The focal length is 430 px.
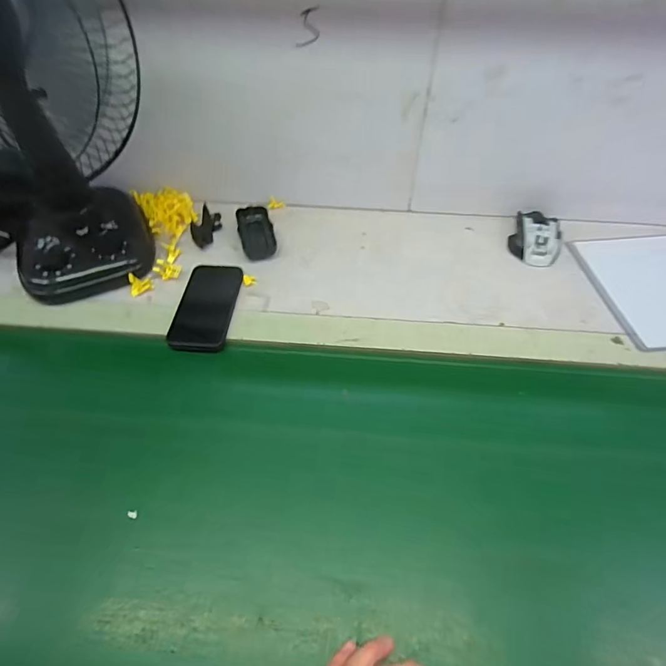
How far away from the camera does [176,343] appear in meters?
0.552

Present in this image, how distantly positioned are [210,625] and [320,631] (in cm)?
9.7

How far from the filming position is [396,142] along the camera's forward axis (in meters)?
0.624

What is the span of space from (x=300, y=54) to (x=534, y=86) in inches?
11.80

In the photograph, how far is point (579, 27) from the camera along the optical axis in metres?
0.497

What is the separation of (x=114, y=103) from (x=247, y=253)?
24.2 centimetres

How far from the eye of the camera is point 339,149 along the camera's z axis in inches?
25.38

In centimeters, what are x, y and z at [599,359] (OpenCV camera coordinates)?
(33.4, 3.3, 53.7)

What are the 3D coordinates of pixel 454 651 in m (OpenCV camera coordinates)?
(0.105, 0.275, 0.372)

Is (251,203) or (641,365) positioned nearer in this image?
(641,365)

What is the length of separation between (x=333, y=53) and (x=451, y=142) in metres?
0.200

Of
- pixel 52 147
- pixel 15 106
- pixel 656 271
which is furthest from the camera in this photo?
pixel 656 271

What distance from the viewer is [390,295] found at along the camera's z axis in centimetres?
61.3

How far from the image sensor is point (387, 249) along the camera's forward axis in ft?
2.178

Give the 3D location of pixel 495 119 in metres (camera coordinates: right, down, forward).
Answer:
(0.221, -0.290, 0.584)

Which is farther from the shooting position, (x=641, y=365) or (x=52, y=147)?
(x=52, y=147)

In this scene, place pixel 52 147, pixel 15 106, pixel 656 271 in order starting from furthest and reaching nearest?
pixel 656 271 > pixel 52 147 > pixel 15 106

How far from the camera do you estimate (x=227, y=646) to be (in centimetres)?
37.1

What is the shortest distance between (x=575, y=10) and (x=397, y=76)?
205 mm

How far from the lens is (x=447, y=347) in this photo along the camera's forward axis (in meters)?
0.549

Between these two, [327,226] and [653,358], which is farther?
[327,226]

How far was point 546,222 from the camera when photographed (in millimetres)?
649

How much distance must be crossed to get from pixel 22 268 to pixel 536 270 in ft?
2.365
